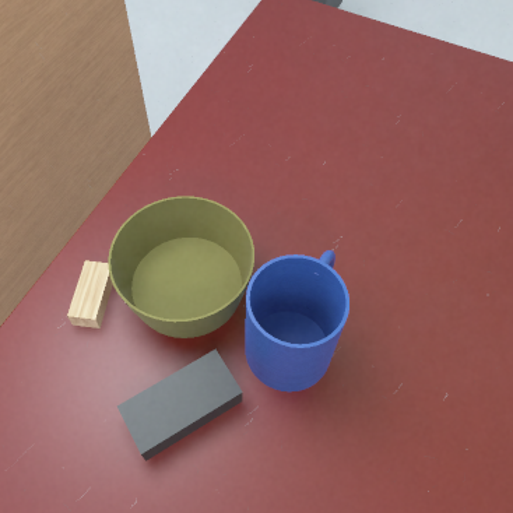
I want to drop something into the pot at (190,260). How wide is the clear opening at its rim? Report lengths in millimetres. roughly 135 millimeters
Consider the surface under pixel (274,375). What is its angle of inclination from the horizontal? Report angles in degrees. roughly 90 deg
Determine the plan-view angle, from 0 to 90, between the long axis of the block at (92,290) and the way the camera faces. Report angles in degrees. roughly 5 deg
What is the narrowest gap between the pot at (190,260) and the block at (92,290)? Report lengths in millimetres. roughly 16 millimeters
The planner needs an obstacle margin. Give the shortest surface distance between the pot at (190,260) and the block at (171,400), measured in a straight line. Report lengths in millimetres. roughly 23 millimeters
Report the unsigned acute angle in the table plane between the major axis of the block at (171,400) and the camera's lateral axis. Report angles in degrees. roughly 33 deg
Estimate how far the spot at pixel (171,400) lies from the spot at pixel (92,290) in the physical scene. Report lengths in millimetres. roughly 143 millimeters
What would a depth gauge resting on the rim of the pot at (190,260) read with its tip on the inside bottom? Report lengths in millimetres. roughly 59 millimeters
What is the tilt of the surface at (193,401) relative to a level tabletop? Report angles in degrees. roughly 0 deg
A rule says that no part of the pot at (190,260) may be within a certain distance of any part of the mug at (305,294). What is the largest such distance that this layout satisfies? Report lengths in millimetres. roughly 13 millimeters
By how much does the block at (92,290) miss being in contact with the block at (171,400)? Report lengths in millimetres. roughly 90 millimeters
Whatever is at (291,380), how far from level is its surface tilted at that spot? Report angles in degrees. roughly 90 deg
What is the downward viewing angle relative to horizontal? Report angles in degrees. roughly 59 deg
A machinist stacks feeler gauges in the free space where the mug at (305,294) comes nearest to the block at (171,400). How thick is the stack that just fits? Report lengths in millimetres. roughly 23 millimeters
